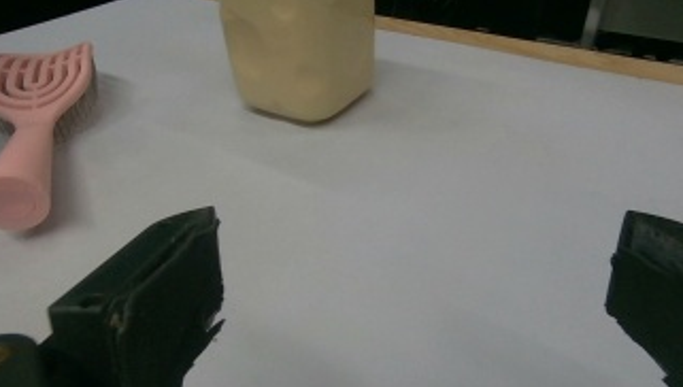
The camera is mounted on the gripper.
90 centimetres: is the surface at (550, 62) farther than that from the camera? Nope
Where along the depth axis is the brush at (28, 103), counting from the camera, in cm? Around 31.0 centimetres
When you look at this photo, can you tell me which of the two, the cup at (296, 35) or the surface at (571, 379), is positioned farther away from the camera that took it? The cup at (296, 35)
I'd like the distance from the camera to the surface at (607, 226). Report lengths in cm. Around 21.8 centimetres
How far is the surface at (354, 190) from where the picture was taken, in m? Around 0.257 metres
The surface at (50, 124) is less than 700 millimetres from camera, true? Yep
